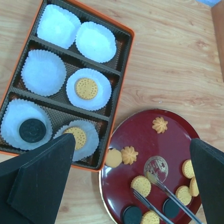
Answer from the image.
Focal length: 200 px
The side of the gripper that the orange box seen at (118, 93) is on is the left.
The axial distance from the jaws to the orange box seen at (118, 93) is 22cm.
